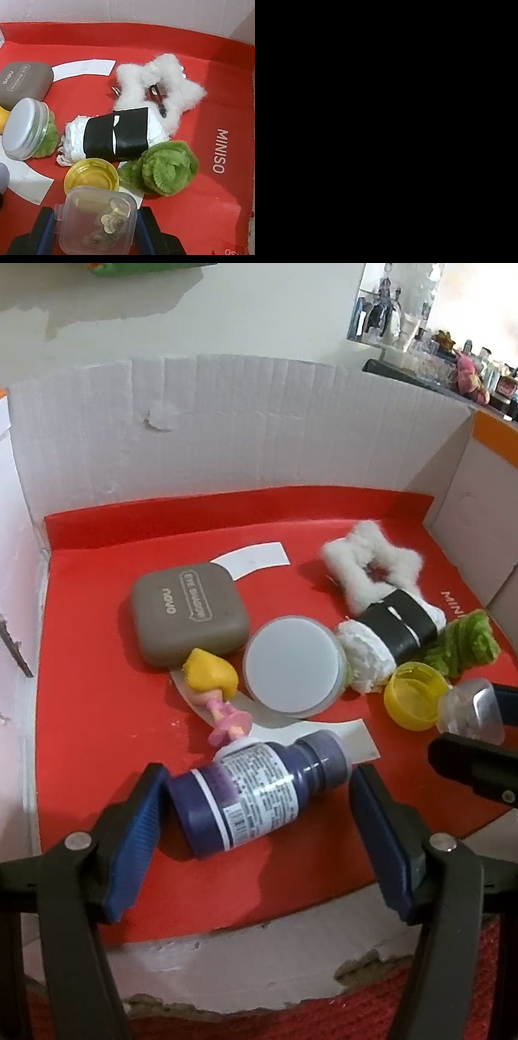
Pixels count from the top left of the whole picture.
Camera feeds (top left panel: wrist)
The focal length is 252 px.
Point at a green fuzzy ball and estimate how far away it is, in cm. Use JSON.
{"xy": [161, 168], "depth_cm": 11.1}
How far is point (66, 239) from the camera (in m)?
0.110
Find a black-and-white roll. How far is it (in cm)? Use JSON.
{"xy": [120, 137], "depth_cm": 13.9}
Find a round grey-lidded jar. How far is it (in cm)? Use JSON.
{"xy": [25, 129], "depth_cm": 14.4}
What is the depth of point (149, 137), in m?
0.137
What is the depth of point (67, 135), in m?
0.150
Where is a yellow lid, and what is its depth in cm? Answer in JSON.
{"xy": [91, 176], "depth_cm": 13.6}
